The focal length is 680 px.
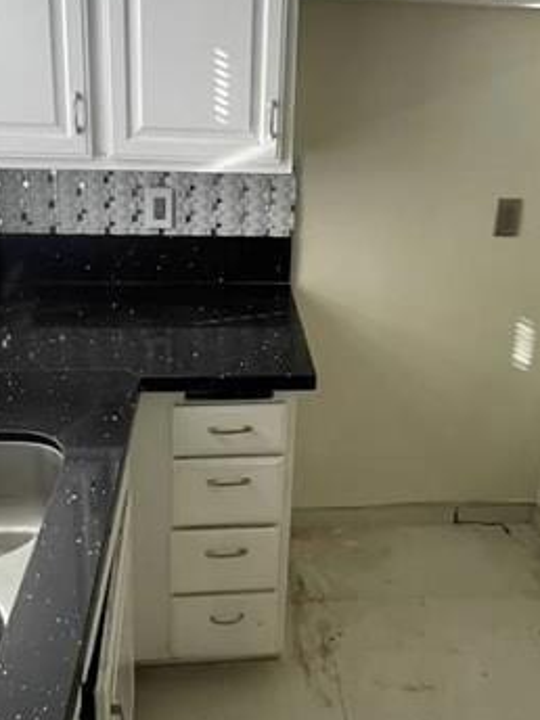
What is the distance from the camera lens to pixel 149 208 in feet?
6.60

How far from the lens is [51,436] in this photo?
1404 mm

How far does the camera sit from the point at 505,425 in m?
2.52

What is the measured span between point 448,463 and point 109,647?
1.60m

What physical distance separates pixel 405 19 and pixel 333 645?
6.13 ft

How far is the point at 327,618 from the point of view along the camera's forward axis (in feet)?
7.43

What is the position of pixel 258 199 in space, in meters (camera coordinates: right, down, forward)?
(-0.03, -0.50, 2.04)

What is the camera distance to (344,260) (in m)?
2.19

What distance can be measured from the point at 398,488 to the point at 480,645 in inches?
22.5

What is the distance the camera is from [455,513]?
2645mm

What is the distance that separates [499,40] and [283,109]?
0.83m

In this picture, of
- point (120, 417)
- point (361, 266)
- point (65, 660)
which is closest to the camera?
point (65, 660)

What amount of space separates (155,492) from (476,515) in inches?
54.6

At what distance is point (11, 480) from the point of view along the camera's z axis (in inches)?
57.8

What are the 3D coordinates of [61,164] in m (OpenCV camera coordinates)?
(-0.52, -0.49, 1.65)

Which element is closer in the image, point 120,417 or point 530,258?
point 120,417

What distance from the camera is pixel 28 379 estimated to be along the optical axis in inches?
62.9

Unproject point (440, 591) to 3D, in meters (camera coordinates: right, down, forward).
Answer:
(0.56, 0.73, 2.38)

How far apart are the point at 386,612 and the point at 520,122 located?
1.60 m

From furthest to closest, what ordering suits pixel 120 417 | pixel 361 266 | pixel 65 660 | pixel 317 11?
pixel 361 266 > pixel 317 11 > pixel 120 417 > pixel 65 660

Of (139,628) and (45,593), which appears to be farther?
(139,628)

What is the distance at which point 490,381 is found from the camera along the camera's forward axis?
2.44 metres
